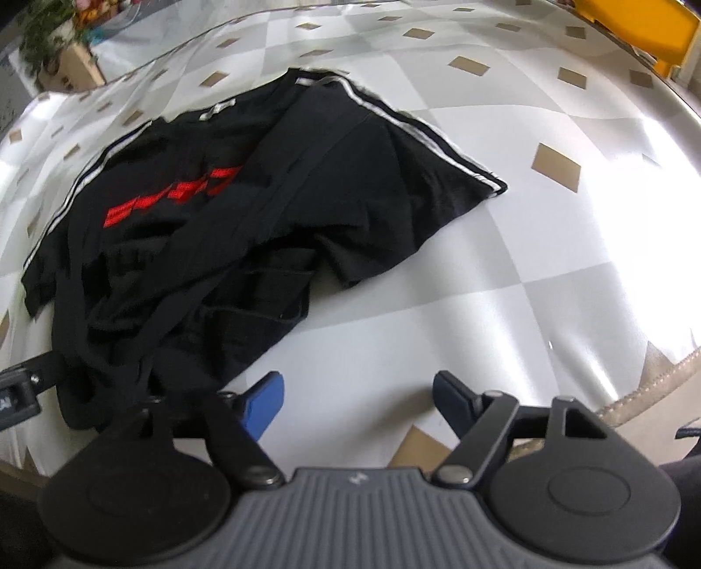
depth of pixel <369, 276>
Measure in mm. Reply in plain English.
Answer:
The range from the camera to pixel <369, 276> is 186 mm.
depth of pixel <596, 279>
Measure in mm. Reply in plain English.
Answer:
The range from the camera to pixel <596, 279> is 180 mm.
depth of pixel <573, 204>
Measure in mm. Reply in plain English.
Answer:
The range from the camera to pixel <573, 204> is 206 mm.
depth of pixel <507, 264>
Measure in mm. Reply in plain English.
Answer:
The range from the camera to pixel <507, 264> is 190 mm.
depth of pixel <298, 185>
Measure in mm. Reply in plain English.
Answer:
The range from the camera to pixel <298, 185> is 201 mm.
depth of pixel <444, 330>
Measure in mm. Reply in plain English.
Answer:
The range from the camera to pixel <444, 330> is 177 mm.
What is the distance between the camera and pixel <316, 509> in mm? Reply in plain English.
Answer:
From the lens, pixel <316, 509> is about 48 mm away.
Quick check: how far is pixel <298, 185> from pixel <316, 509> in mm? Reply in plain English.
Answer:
Between pixel <298, 185> and pixel <316, 509>, the distance is 192 mm.
